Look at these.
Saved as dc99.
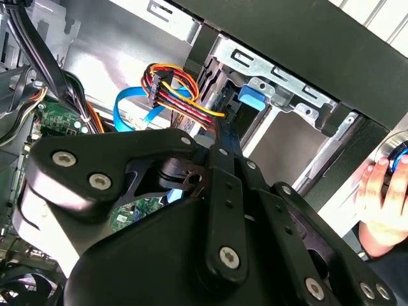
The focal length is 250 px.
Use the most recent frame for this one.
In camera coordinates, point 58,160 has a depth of 2.8 inches.
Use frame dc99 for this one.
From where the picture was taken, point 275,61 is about 5.2 inches away.
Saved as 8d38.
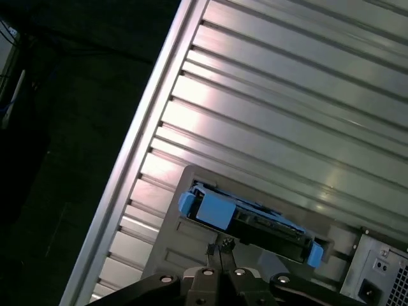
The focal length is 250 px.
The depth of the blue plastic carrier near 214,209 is 7.8 inches.
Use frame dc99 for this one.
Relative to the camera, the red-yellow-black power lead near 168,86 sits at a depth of 6.0 inches.
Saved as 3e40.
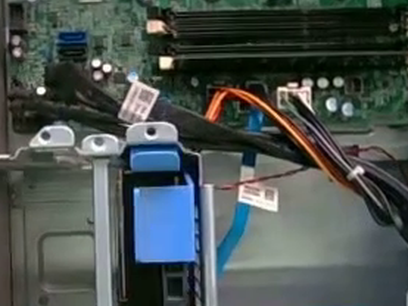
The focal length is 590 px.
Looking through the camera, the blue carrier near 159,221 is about 7.8 inches away.
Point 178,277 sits 8.0 inches from the camera.
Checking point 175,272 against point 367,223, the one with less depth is point 175,272.
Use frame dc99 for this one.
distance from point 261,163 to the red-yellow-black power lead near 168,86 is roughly 6.2 inches
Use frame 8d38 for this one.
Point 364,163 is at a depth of 13.9 inches.
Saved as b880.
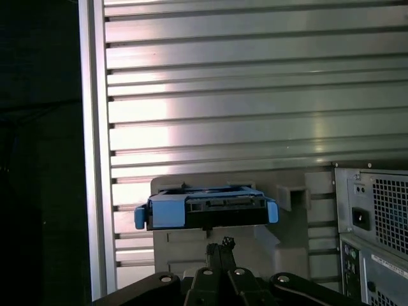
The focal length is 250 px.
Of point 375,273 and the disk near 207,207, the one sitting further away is point 375,273.
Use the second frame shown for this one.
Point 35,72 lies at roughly 44.7 inches from the camera.
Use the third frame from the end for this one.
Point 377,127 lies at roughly 14.0 inches from the camera.
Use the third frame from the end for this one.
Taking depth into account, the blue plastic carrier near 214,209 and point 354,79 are 11.8 inches apart.
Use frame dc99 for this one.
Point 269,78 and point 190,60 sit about 1.7 inches from each other.
